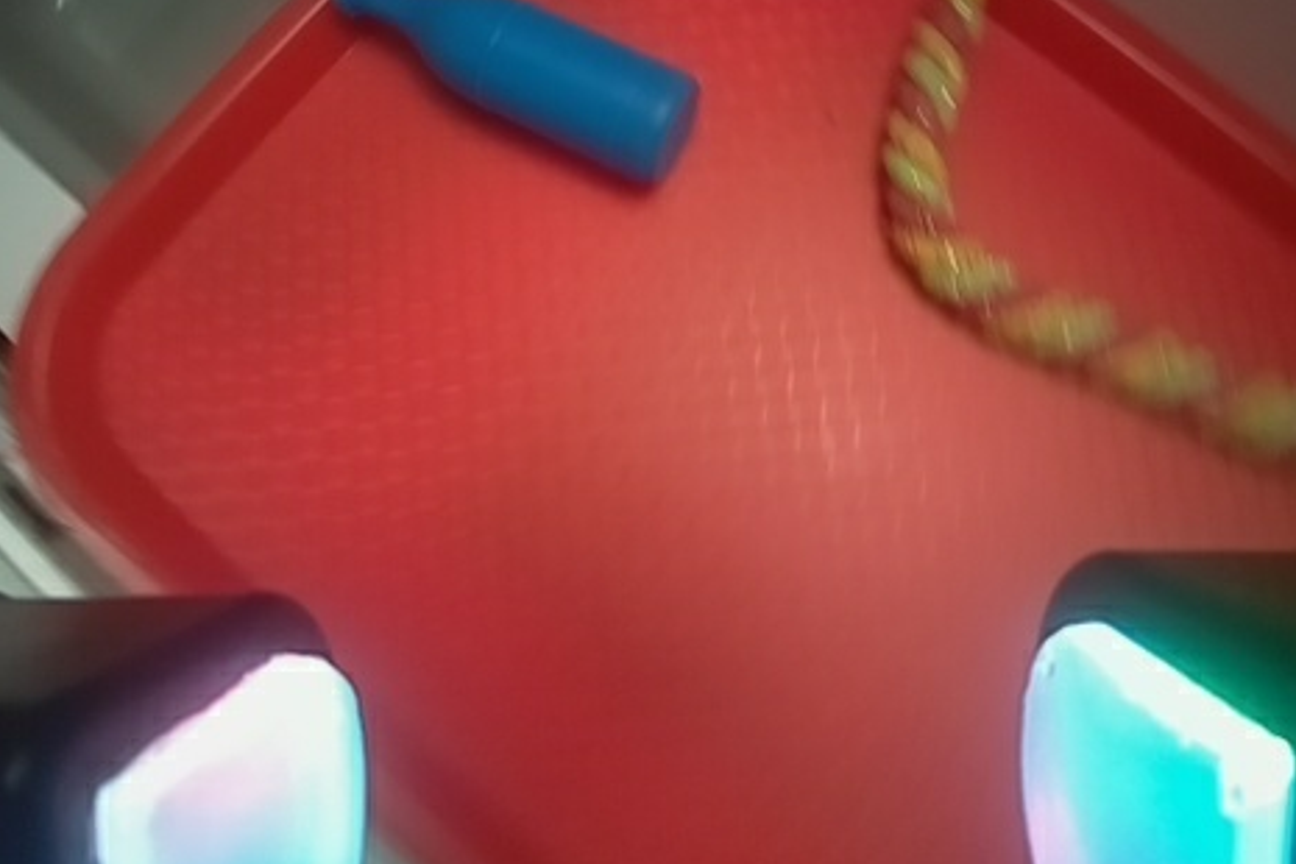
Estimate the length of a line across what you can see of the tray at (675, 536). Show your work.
Real size: about 31.3 cm
Opposite edges: (381, 827), (1160, 49)
Size in the image = sqrt((1160 - 381)^2 + (827 - 49)^2) = 1101 px
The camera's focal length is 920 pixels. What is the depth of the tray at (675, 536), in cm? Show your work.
Distance from the camera = focal length * real size / size in the image = 920 * 31.3 / 1101 = 26.2 cm
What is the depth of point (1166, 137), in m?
0.28
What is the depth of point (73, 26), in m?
0.29
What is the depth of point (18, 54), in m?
0.29
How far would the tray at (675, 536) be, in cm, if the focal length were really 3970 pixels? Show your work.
Distance from the camera = focal length * real size / size in the image = 3970 * 31.3 / 1101 = 112.9 cm
